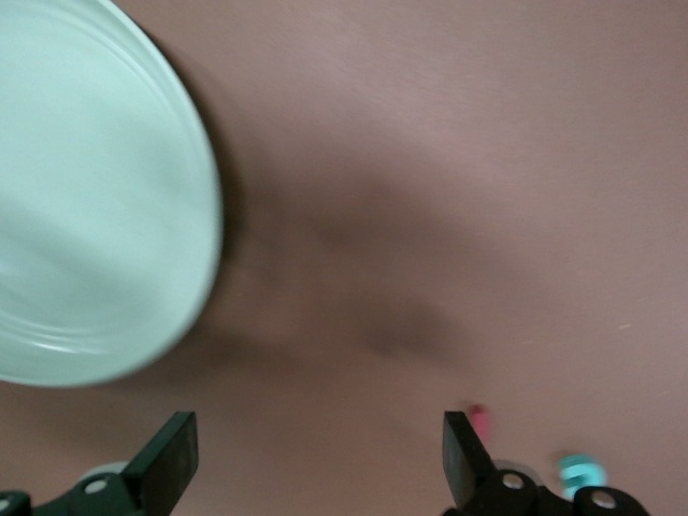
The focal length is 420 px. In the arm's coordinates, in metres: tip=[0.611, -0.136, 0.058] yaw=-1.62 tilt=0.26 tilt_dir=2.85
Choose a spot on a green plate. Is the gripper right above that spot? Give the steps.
Green plate: pixel (111, 219)
Where the gripper would land: (335, 337)
Offset right in the image ≈ -0.109 m
Offset up in the image ≈ 0.068 m
Image right, in the arm's axes = (cos(yaw), sin(yaw)) = (cos(-1.62), sin(-1.62)) = (-0.049, -0.999)
Image up, in the arm's axes = (-sin(yaw), cos(yaw)) = (0.999, -0.049)
Move = offset right × image right + offset up × image up = -0.109 × (-0.049, -0.999) + 0.068 × (0.999, -0.049) = (0.073, 0.106) m
New position = tip + move = (0.611, -0.136) + (0.073, 0.106) = (0.684, -0.030) m
Distance to move = √(0.073² + 0.106²) = 0.129 m
Lined up (within 0.02 m)? 0.129 ≥ 0.02, so no
